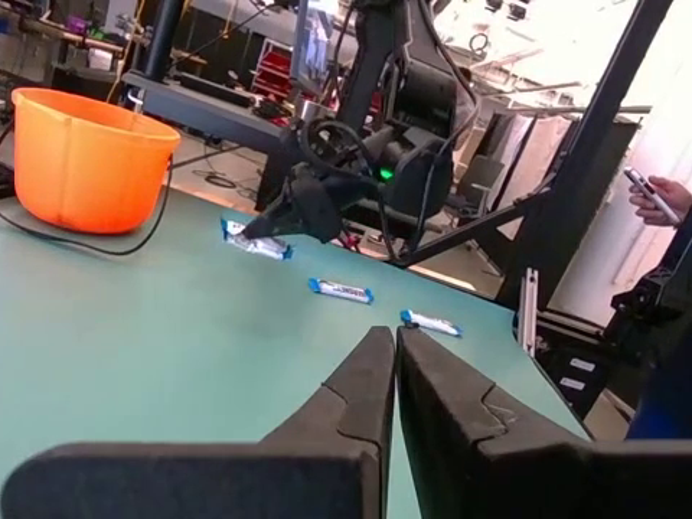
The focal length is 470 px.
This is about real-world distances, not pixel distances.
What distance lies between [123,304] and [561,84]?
16.611 ft

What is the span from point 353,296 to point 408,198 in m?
0.269

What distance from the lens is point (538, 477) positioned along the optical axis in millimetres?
41

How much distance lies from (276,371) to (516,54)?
5.364 metres

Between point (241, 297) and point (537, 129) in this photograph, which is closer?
point (241, 297)

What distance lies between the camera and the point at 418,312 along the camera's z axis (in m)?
0.722

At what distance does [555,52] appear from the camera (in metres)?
4.708

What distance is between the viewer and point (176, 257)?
59.4 centimetres

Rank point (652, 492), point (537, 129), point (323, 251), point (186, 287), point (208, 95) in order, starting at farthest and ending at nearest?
point (537, 129) > point (208, 95) > point (323, 251) > point (186, 287) > point (652, 492)

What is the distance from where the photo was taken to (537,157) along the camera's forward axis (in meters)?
4.663

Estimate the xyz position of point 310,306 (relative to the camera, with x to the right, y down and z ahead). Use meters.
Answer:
(-0.046, 0.060, 0.602)

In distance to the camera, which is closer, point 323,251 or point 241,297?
point 241,297

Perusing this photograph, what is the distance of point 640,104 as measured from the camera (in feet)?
11.373

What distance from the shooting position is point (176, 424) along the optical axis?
33.9 cm

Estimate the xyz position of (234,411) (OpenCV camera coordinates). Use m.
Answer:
(-0.090, 0.122, 0.373)

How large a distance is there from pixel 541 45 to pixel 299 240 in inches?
195.95

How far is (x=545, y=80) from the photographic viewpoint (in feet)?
15.832
